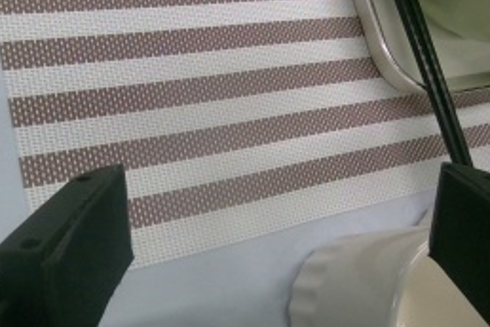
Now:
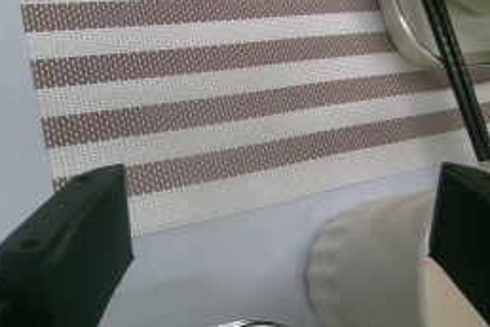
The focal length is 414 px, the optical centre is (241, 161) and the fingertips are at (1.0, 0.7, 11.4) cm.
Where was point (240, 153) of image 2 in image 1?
[221, 186]
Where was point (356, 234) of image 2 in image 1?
[335, 272]
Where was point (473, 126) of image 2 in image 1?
[457, 155]
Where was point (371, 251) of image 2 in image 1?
[349, 290]
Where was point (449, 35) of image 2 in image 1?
[432, 62]
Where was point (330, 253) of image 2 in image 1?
[310, 291]
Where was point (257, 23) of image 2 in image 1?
[238, 53]
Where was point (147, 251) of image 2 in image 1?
[128, 288]
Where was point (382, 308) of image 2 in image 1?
out of view
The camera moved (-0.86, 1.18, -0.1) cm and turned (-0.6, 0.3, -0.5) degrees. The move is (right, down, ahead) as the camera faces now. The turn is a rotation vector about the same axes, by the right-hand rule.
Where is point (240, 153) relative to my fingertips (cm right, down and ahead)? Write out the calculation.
Match in image 1: (221, 186)
Lens distortion: small
Corrected for the turn = (221, 186) rotated by (0.6, -0.3, 0.5) degrees = (219, 181)
Disparity in y = 181 − 153 = 28 px
Pixels from centre = 181 − 161 = 20 px
Depth = (focal length × move down − pixels from centre × move ahead) / disparity = (414 × 1.18 − 20 × (-0.1)) / 28 = (488.52 − (-2)) / 28 = 490.52 / 28 = 17.5 cm
Right of the camera = (x − centre x) × depth / focal length = (240 − 241) × 17.5 / 414 = 0.0 cm
Down from the camera = (y − centre y) × depth / focal length = (153 − 161) × 17.5 / 414 = -0.3 cm
From the fingertips = (right, down, depth) − fingertips = (0.0, -0.3, 17.5) − (1.0, 0.7, 11.4) = (-1.0, -1.0, 6.1) cm
Between the fingers? no
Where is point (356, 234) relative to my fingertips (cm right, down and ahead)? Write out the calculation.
Match in image 1: (335, 272)
Lens distortion: small
Corrected for the turn = (335, 272) rotated by (0.6, -0.3, 0.5) degrees = (332, 268)
Disparity in y = 268 − 234 = 34 px
Pixels from centre = 268 − 161 = 107 px
Depth = (focal length × move down − pixels from centre × move ahead) / disparity = (414 × 1.18 − 107 × (-0.1)) / 34 = (488.52 − (-10.7)) / 34 = 499.22 / 34 = 14.7 cm
Right of the camera = (x − centre x) × depth / focal length = (356 − 241) × 14.7 / 414 = 4.1 cm
Down from the camera = (y − centre y) × depth / focal length = (234 − 161) × 14.7 / 414 = 2.6 cm
From the fingertips = (right, down, depth) − fingertips = (4.1, 2.6, 14.7) − (1.0, 0.7, 11.4) = (3.1, 1.9, 3.3) cm
Between the fingers? no
